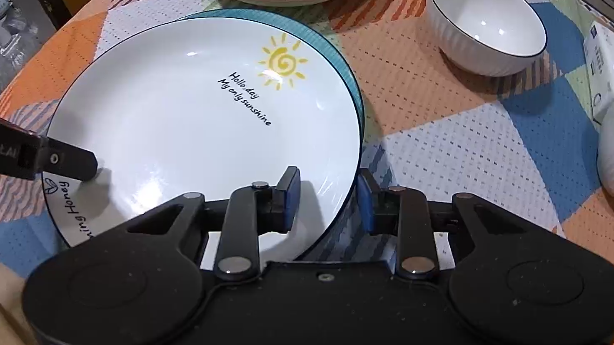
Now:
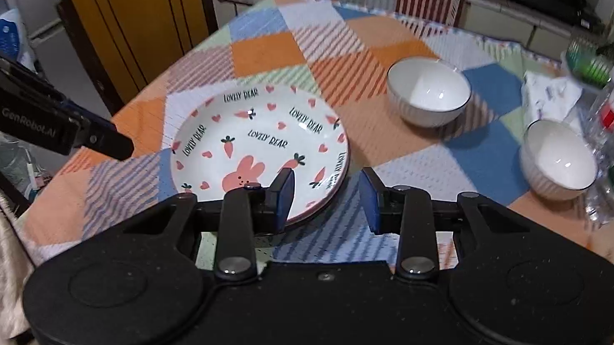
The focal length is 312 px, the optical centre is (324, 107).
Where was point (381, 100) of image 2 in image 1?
[412, 25]
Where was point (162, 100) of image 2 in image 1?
[101, 18]
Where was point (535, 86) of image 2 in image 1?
[608, 44]
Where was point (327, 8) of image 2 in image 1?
out of view
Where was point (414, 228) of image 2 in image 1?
on the gripper
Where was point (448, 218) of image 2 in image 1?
on the gripper
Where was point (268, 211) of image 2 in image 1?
on the gripper
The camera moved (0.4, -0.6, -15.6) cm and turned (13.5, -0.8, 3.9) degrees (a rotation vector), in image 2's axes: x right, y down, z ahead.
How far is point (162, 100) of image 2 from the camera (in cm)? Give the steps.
Match in image 1: (101, 18)
Lens distortion: too large to triangulate
Estimated depth ≈ 46.1 cm
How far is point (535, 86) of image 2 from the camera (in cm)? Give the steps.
Match in image 1: (608, 44)
Lens distortion: too large to triangulate
Estimated depth ≈ 41.7 cm
